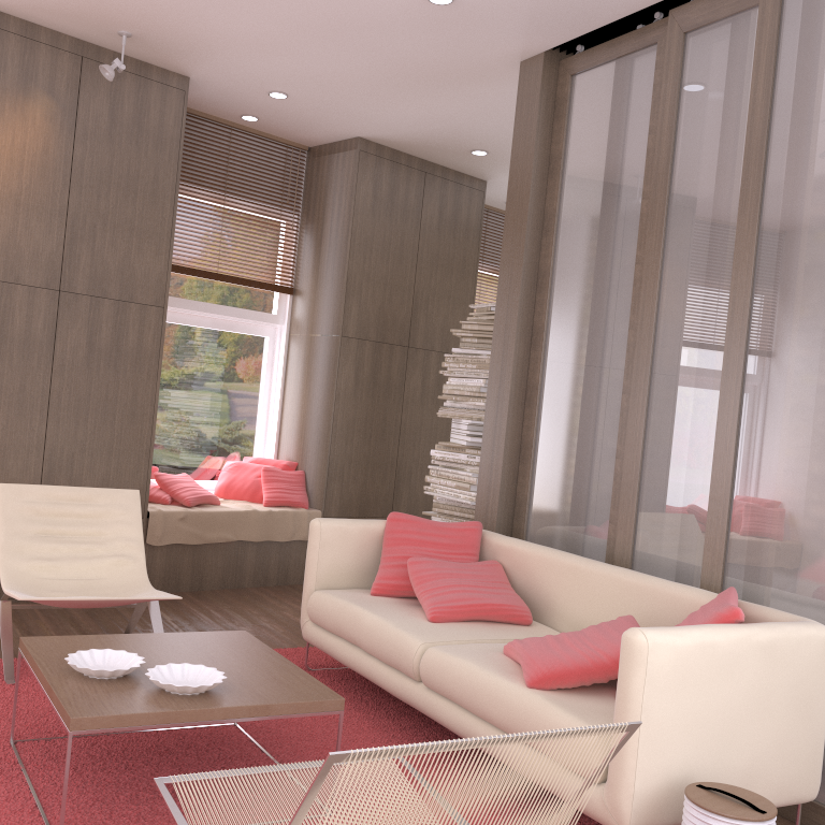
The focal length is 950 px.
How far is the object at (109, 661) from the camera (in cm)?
302.7
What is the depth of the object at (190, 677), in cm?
295.0
